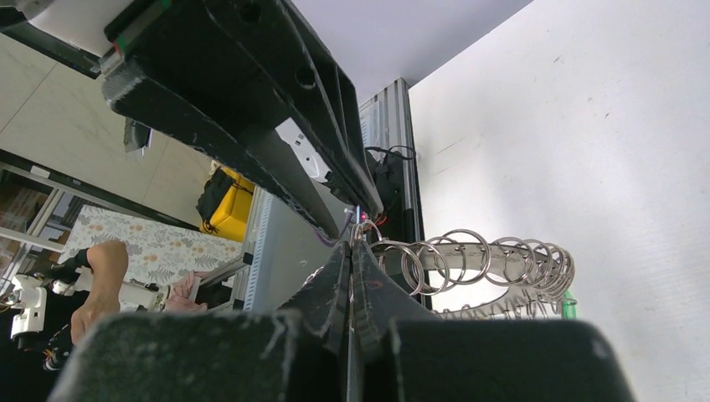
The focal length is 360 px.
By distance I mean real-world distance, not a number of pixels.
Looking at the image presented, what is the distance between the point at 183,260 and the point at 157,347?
269.7 centimetres

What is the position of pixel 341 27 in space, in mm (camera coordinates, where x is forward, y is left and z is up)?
(718, 28, 353)

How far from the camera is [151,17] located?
12.1 cm

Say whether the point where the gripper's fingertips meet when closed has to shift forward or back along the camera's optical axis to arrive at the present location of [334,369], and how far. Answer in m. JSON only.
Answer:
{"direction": "back", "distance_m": 0.098}

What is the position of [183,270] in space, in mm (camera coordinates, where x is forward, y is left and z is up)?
(2412, 1151, -448)

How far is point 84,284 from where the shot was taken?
922 millimetres

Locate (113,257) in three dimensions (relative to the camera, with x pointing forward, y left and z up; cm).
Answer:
(98.7, 66.7, -14.7)

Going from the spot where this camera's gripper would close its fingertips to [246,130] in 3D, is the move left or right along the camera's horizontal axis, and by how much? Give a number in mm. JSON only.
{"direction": "left", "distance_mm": 47}

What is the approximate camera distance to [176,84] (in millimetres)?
133

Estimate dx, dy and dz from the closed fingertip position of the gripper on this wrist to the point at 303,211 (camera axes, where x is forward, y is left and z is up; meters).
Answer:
(0.030, 0.024, 0.014)

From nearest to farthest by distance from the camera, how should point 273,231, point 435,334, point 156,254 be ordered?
point 435,334
point 273,231
point 156,254

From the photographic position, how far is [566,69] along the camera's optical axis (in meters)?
0.497

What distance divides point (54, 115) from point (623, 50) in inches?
114.12

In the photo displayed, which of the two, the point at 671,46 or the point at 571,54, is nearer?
the point at 671,46

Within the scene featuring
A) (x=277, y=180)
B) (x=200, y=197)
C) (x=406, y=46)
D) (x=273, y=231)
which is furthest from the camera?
(x=200, y=197)

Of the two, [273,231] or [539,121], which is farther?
[273,231]

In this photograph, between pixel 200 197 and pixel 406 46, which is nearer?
pixel 406 46

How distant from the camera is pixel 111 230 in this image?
231.1 cm

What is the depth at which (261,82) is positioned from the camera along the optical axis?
0.146 metres

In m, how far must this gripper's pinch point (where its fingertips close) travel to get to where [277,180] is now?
0.050

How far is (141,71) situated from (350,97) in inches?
4.11

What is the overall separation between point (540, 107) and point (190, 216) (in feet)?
8.676

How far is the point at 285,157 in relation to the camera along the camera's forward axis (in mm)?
187

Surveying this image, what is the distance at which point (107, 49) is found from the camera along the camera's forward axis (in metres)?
0.133

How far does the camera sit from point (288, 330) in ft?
0.109

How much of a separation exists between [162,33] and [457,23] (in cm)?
66.8

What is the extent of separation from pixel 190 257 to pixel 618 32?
2.555 meters
